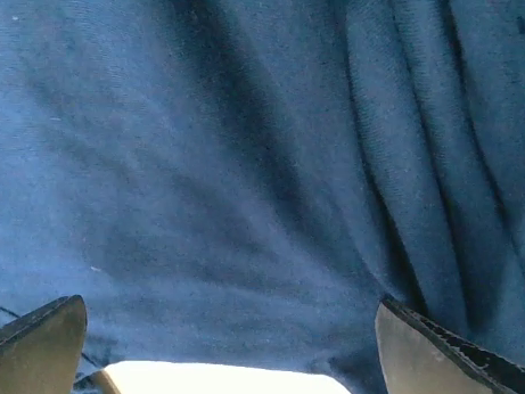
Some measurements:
**Question:** I'd like the distance from the camera to the garment near x=226, y=140. In m, please.
**Answer:** 0.127 m.

